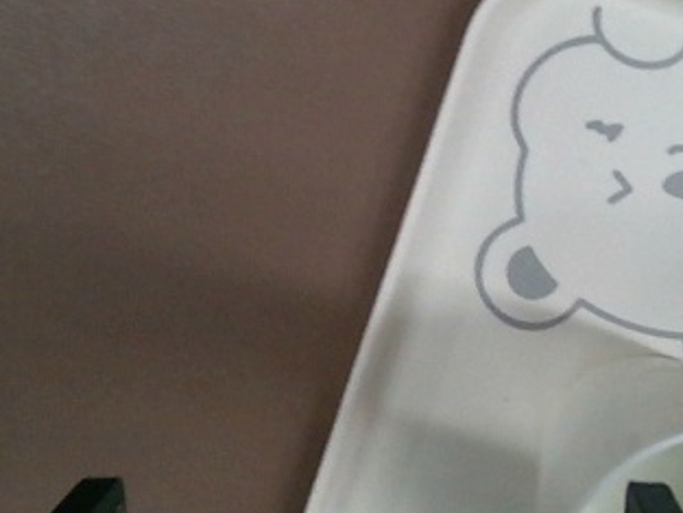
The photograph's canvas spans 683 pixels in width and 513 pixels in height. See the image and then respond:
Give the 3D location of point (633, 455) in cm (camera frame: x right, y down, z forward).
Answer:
(5.5, 3.8, 15.7)

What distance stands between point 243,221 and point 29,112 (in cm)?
6.8

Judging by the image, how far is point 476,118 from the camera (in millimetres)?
226

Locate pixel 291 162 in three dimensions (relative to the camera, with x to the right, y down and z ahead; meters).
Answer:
(-0.014, -0.027, 0.239)

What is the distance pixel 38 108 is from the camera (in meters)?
0.245

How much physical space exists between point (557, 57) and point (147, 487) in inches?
6.74

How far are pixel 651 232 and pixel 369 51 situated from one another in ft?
0.304

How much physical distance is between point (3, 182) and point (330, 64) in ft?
0.327

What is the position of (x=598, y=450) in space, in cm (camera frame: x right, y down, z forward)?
(5.5, 4.1, 17.7)

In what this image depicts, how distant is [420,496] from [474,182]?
0.301 ft

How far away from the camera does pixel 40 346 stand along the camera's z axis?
25.6cm

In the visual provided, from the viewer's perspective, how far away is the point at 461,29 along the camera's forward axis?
0.227 m

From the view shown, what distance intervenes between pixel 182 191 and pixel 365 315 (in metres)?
0.063

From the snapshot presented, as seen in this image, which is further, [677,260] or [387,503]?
[387,503]

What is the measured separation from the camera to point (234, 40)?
235mm

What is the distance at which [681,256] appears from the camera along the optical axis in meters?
0.227

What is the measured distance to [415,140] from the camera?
234 mm

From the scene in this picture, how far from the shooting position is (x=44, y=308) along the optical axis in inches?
10.02

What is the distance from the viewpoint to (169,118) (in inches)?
9.50

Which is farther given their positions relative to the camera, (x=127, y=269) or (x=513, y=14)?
(x=127, y=269)
